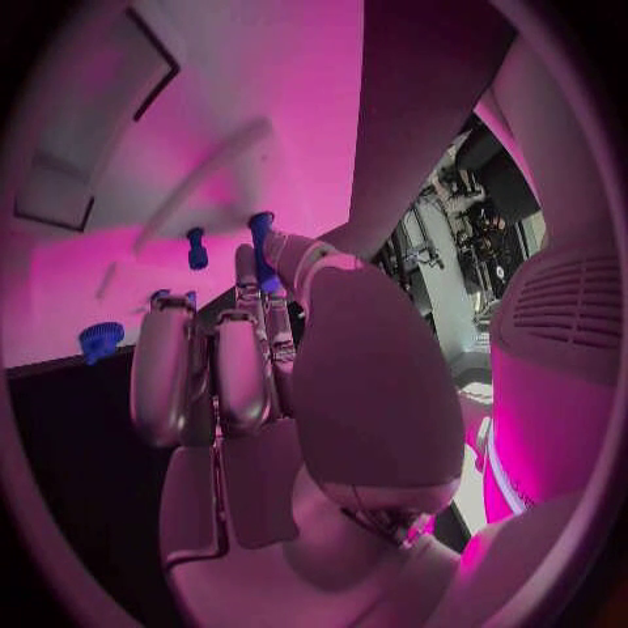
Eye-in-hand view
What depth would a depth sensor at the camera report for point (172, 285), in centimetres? about 13.8 centimetres
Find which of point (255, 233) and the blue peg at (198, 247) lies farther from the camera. point (255, 233)
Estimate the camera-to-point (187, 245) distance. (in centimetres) about 10.5 centimetres
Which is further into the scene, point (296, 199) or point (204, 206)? point (296, 199)
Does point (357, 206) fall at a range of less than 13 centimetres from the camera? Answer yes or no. no
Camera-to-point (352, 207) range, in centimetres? about 19.1 centimetres
